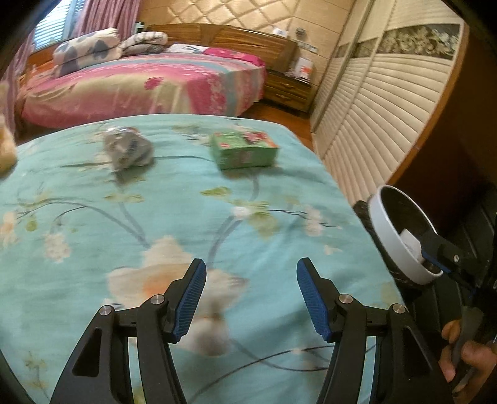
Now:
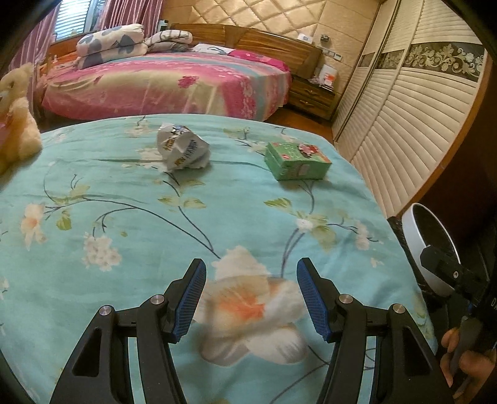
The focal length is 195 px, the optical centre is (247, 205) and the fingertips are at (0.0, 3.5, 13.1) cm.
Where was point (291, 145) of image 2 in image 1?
[234, 134]
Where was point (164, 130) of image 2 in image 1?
[110, 133]
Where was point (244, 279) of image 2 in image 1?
[168, 267]
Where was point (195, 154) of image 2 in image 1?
[138, 152]
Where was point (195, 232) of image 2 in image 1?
[131, 225]
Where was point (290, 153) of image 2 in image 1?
[232, 141]
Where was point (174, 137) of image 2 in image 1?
[118, 139]
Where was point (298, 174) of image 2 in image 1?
[241, 162]
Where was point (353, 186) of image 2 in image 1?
[308, 171]
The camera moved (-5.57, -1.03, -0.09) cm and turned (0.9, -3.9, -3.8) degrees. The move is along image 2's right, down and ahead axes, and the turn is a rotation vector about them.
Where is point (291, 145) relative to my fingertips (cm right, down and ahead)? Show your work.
Same point in image 1: (234, 134)
Lens distortion: too large to triangulate
Depth ~ 27.1 cm
Right of the camera ~ 6.4 cm
Down from the camera ~ -8.7 cm
From the fingertips = (right, down, depth) - fingertips = (6.4, -8.7, 27.1) - (0.0, 3.5, 13.1) = (6.4, -12.2, 14.0) cm
Between the fingers? no
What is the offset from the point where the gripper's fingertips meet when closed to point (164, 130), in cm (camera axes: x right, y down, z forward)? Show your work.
Same point in image 1: (110, 133)
Lens distortion: too large to triangulate
Depth ~ 21.1 cm
Right of the camera ~ -10.2 cm
Down from the camera ~ -9.2 cm
From the fingertips = (right, down, depth) - fingertips = (-10.2, -9.2, 21.1) - (0.0, 3.5, 13.1) = (-10.2, -12.7, 8.0) cm
Between the fingers? no
